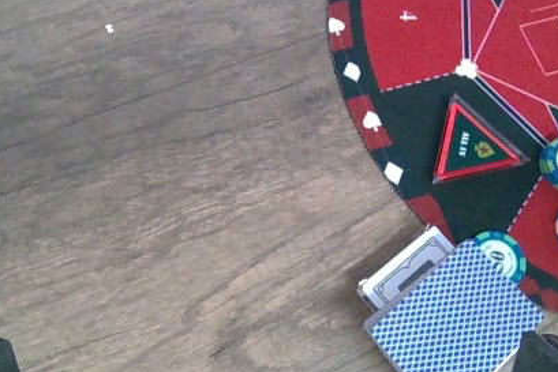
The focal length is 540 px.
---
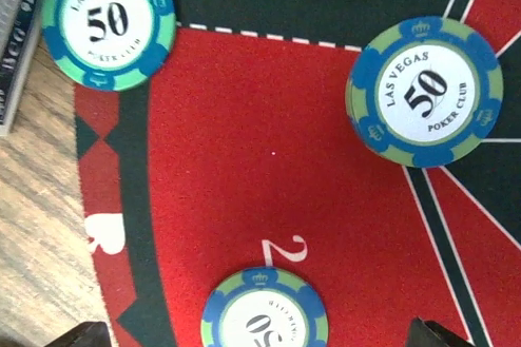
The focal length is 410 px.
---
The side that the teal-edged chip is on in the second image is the left.
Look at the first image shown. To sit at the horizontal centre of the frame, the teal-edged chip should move left.
